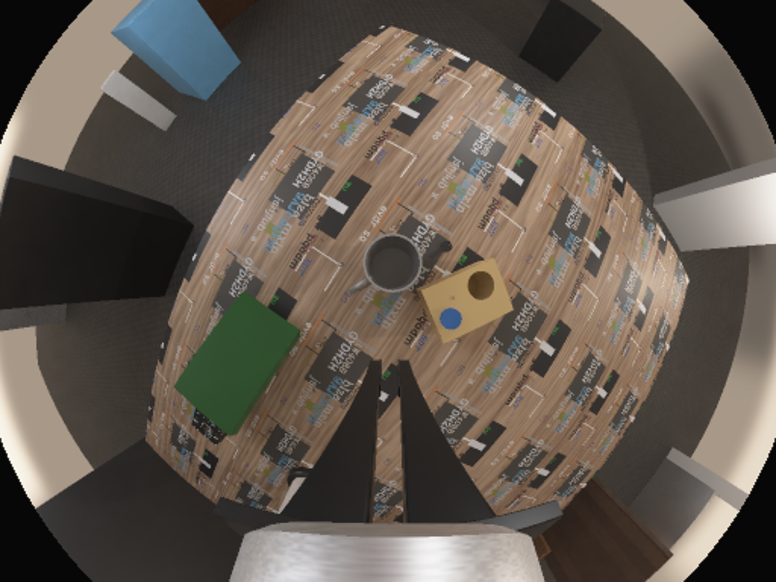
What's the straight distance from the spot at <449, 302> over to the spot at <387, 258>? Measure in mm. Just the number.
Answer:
134
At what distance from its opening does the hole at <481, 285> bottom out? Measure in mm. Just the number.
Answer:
73
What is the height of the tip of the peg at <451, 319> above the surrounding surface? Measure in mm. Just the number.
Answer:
9
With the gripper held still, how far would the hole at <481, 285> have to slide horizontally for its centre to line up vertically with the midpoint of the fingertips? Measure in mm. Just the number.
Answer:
136
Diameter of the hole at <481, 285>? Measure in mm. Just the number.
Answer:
42
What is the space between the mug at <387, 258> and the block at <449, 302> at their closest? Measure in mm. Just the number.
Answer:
16
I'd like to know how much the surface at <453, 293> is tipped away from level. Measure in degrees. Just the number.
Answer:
1
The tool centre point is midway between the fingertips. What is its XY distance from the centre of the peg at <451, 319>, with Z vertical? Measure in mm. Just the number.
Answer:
85
